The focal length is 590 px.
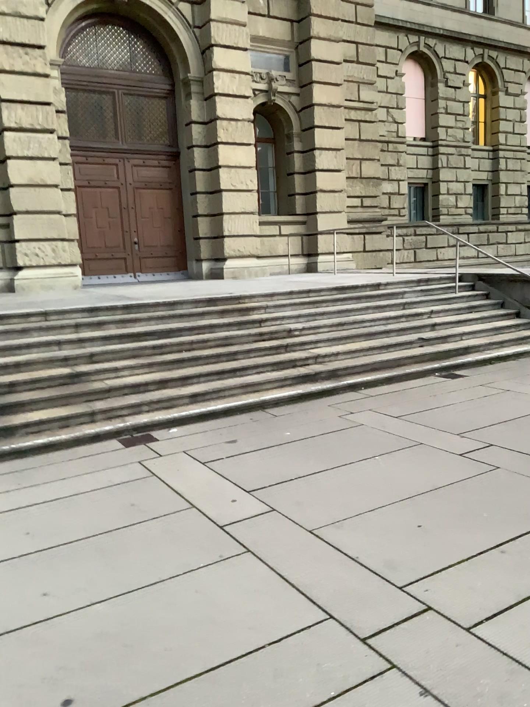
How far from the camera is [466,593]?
8.95 feet

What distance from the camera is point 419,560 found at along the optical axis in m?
3.05

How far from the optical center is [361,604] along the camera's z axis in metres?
2.68

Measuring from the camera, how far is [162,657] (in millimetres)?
2402

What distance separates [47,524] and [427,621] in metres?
2.41

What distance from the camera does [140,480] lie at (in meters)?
4.44

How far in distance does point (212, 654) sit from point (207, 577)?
0.60 meters

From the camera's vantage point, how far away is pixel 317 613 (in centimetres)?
263

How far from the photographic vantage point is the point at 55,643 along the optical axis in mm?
2541

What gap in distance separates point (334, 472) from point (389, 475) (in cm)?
41

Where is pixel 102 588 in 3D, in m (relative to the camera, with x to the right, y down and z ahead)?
(-0.81, 1.22, 2.94)

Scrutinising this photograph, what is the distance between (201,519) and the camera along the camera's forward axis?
3695 mm

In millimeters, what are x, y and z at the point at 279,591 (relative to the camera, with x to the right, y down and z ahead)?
(72, 1183, 2828)

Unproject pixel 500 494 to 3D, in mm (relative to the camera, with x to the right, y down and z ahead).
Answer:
(1547, 974, 3844)

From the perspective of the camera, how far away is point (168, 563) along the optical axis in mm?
3154
